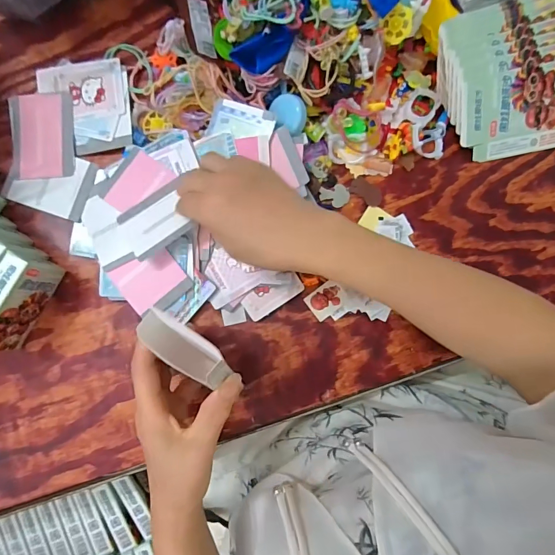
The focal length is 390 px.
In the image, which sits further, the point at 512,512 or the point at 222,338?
the point at 222,338

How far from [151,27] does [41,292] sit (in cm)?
30.3

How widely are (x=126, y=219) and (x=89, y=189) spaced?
53 mm

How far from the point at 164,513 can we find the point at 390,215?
1.136ft

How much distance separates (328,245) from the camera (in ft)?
0.993

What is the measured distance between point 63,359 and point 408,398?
35.5 centimetres

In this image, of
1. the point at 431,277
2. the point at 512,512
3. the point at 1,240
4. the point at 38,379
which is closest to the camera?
the point at 512,512

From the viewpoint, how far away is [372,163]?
1.354 feet

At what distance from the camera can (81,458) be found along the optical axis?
382 millimetres

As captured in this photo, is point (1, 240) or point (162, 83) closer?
point (1, 240)

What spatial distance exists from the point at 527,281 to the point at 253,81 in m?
0.352

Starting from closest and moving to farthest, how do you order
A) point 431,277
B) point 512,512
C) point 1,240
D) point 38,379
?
point 512,512 < point 431,277 < point 1,240 < point 38,379

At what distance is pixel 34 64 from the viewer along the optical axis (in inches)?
17.09

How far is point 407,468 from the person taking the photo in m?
0.239

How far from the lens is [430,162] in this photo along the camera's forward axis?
0.420 m

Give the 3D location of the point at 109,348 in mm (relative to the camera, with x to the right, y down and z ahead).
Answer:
(-172, 74, 399)

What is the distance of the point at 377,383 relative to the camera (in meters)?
0.393

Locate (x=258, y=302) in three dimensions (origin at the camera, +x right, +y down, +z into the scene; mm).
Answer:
(-19, 27, 397)

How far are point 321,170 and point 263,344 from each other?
0.629ft

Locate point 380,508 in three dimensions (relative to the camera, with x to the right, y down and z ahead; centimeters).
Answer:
(6.3, 14.1, 22.3)

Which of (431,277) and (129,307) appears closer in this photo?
(431,277)

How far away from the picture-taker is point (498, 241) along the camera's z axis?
1.349 ft

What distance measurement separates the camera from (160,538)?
29.2 cm
